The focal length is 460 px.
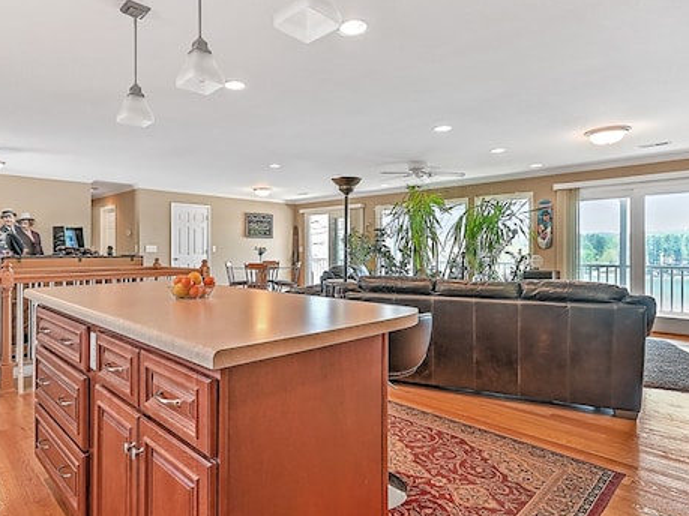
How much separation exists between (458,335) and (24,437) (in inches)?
119

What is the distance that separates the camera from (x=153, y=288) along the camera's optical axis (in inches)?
92.7

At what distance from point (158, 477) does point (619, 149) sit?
255 inches

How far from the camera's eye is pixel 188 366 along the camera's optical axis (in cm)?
110

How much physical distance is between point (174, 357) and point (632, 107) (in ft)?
14.6

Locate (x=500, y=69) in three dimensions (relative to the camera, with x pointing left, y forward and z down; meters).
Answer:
(-1.04, 3.23, -1.28)

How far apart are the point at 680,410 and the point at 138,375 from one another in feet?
12.1

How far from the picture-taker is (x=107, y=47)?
8.60 ft

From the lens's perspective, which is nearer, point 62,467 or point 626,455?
point 62,467

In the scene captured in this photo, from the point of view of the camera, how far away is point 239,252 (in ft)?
33.3

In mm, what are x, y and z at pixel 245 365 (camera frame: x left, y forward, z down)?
(237, 1064, 253)

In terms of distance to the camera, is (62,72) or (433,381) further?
(433,381)

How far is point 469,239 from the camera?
17.6 feet

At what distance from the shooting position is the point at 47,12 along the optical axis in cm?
220

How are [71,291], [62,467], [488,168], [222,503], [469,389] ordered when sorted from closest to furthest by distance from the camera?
[222,503] < [62,467] < [71,291] < [469,389] < [488,168]

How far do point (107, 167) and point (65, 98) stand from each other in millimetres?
3197

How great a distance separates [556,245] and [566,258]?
0.26 meters

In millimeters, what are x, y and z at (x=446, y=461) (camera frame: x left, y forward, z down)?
(-532, 2526, 1085)

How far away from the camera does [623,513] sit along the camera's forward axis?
2084mm

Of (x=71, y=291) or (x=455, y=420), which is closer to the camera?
(x=71, y=291)

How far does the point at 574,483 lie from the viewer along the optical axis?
7.63ft

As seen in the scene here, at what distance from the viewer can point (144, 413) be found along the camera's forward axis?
127 centimetres

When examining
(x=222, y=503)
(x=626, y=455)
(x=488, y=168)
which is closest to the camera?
(x=222, y=503)
